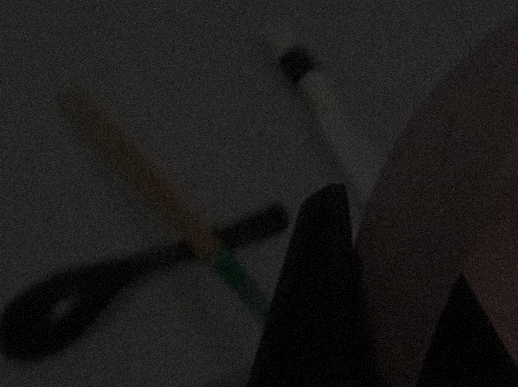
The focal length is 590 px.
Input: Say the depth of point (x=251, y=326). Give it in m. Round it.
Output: Around 0.32m.
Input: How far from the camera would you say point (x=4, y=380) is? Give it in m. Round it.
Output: Depth: 0.30m.
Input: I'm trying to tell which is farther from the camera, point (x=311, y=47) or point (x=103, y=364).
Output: Point (x=311, y=47) is the farther one.
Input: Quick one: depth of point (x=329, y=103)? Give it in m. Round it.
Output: Roughly 0.40m.
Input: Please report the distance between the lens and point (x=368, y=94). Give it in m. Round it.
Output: Roughly 0.43m from the viewpoint.
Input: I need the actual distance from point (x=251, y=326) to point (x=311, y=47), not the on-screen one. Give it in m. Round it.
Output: Close to 0.23m.
